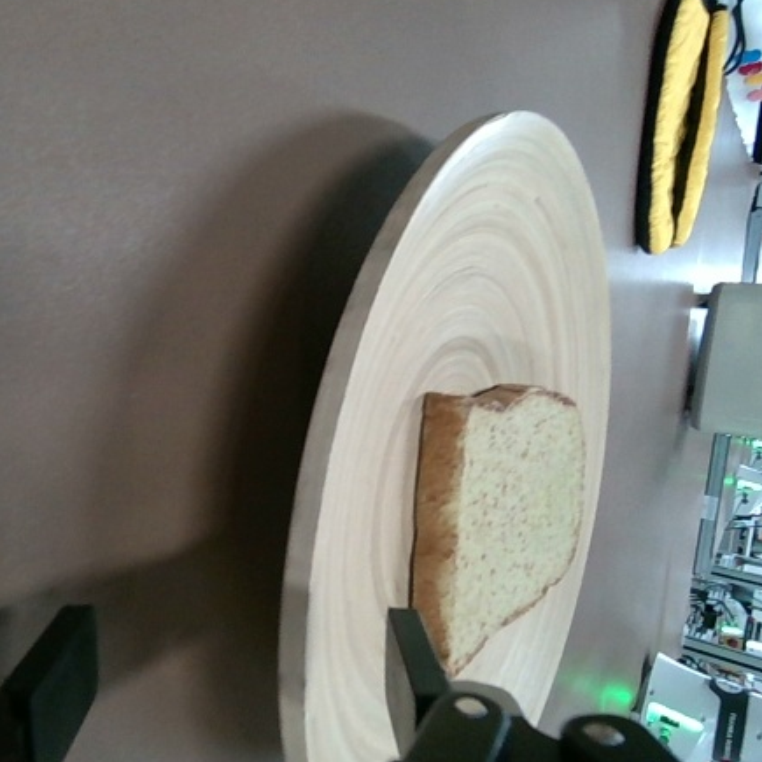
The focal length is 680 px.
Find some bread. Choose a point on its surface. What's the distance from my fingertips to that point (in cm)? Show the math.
Where the fingertips would meet: at (239, 661), depth ≈ 16.4 cm
Bread: at (505, 505), depth ≈ 30.7 cm
Forward = object depth − fingertip depth = 30.7 − 16.4 = 14.3 cm
Right of the fingertips ≈ 11.1 cm
Down from the fingertips ≈ -1.7 cm
Straight-line distance = √(forward² + right² + down²) = √(14.3² + 11.1² + (-1.7)²) = 18.2 cm
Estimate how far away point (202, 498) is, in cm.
19.8
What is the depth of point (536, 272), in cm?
32.4
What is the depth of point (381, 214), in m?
0.260
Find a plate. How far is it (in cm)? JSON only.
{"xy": [487, 312], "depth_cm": 30.5}
